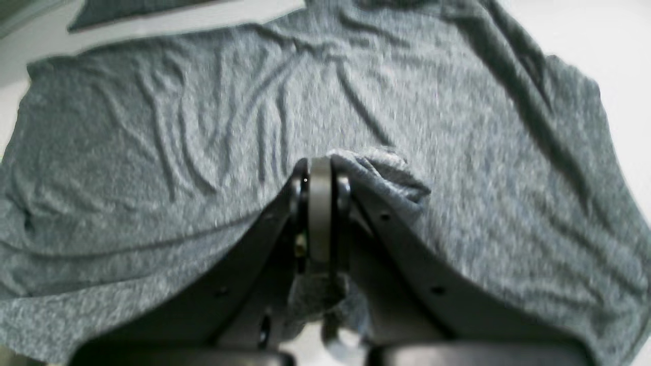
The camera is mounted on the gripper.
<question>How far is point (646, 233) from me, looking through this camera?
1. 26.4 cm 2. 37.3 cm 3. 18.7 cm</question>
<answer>3</answer>
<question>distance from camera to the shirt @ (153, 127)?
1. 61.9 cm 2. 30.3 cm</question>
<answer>2</answer>
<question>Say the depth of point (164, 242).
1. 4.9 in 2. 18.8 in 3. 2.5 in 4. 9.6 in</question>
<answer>4</answer>
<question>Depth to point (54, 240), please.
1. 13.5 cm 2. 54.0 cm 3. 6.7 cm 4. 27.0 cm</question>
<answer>4</answer>
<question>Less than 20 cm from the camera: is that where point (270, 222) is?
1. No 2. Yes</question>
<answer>2</answer>
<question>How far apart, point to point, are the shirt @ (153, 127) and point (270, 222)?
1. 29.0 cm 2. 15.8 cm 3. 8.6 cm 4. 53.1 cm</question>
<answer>1</answer>
